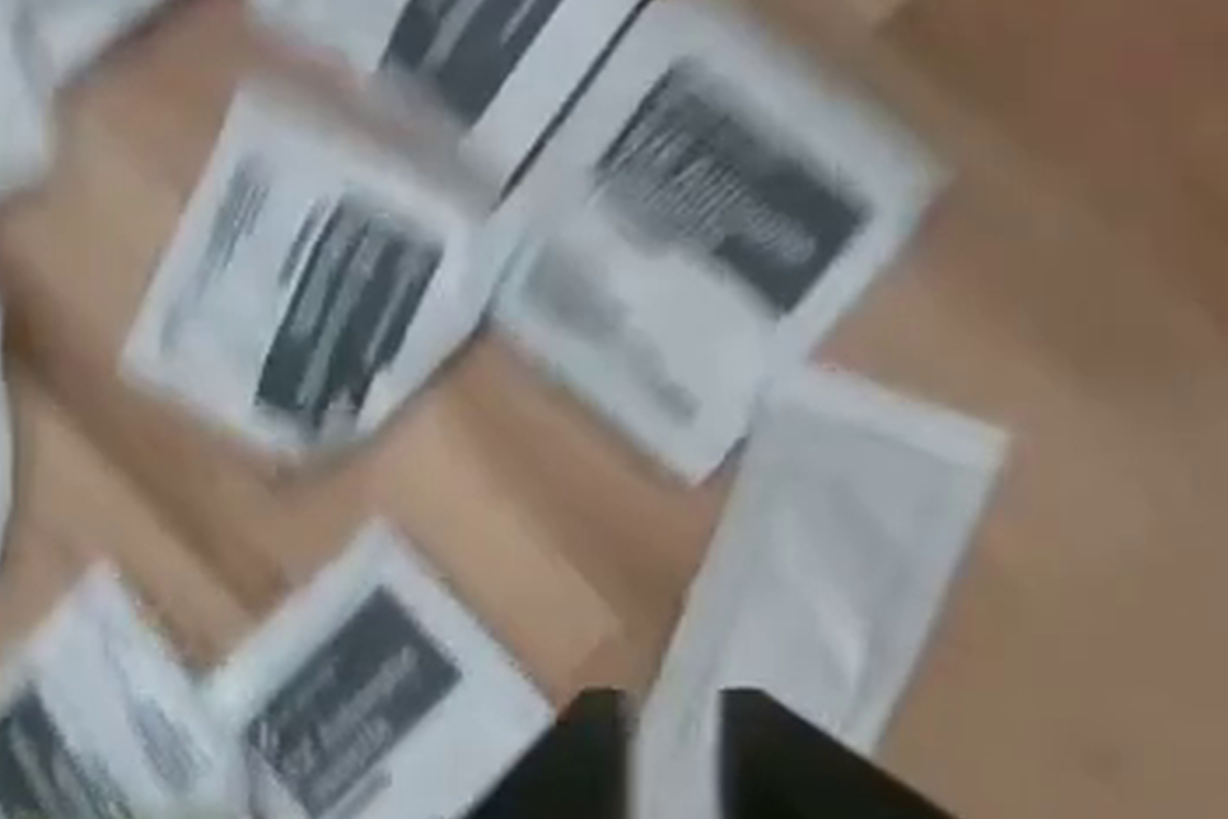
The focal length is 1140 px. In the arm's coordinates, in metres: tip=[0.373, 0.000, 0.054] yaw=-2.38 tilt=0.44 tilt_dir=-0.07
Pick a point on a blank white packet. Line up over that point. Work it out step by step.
Blank white packet: at (816, 621)
Going straight down, the gripper lands at: (776, 651)
Error right in the picture ≈ 0.006 m
Error up in the picture ≈ 0.005 m
Picture right, in the arm's axes = (cos(yaw), sin(yaw)) = (cos(-2.38), sin(-2.38)) = (-0.724, -0.690)
Picture up, in the arm's axes = (-sin(yaw), cos(yaw)) = (0.690, -0.724)
Move = error right * picture right + error up * picture up = 0.006 * (-0.724, -0.690) + 0.005 * (0.690, -0.724) = (-0.001, -0.008) m
New position = tip + move = (0.373, 0.000) + (-0.001, -0.008) = (0.372, -0.008) m
Distance to move = sqrt((-0.001)^2 + (-0.008)^2) = 0.008 m
Lined up already (within 0.02 m)? 0.008 < 0.02, so yes
